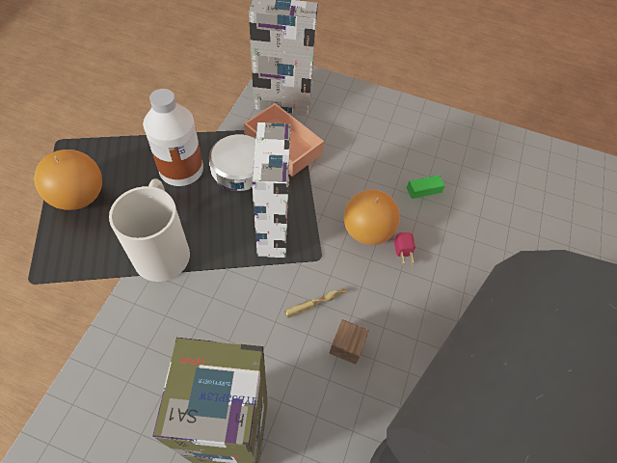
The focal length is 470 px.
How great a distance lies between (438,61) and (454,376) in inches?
71.03

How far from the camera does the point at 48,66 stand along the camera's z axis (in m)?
1.675

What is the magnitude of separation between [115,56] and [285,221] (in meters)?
1.480

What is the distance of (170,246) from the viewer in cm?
55.9

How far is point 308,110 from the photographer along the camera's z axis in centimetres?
77.4

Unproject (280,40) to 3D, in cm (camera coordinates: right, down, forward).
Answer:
(-4.0, -26.8, 66.6)

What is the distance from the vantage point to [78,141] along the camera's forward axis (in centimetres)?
72.4

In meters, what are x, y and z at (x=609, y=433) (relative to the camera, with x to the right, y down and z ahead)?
(0.115, 0.077, 0.181)

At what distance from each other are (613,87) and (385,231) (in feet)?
5.489

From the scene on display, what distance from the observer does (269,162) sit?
0.510 meters

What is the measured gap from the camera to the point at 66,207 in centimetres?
62.7

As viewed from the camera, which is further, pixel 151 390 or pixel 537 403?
pixel 151 390

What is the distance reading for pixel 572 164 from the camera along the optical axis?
2.495 feet

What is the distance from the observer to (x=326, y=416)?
0.540 metres

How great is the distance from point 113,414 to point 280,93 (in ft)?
1.661

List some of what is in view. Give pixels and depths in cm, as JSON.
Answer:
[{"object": "mug", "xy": [147, 220], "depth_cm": 61.1}, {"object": "block", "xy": [349, 341], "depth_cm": 55.1}, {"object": "bottle", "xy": [173, 139], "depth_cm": 60.9}, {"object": "can", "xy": [233, 162], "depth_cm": 67.5}]

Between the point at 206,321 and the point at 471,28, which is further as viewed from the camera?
the point at 471,28

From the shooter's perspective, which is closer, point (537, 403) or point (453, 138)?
point (537, 403)
